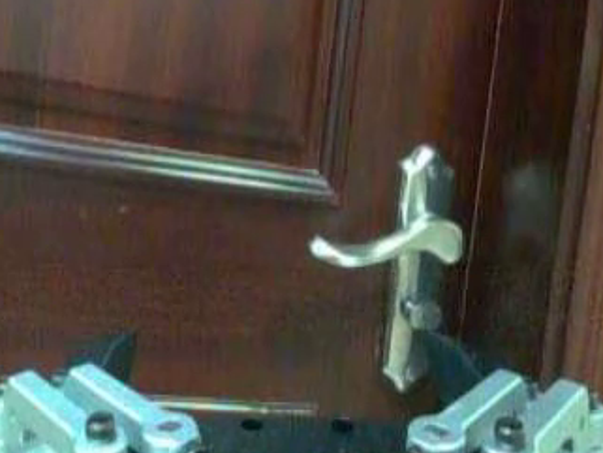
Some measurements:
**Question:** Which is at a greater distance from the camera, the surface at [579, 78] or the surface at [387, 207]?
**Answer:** That would be the surface at [387, 207].

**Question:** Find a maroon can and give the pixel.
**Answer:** I can't find the maroon can in this picture.

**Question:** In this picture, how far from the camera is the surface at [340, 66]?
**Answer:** 0.495 meters or so.

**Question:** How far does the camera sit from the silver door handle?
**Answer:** It's 0.513 meters away.

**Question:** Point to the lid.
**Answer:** I can't see the lid here.

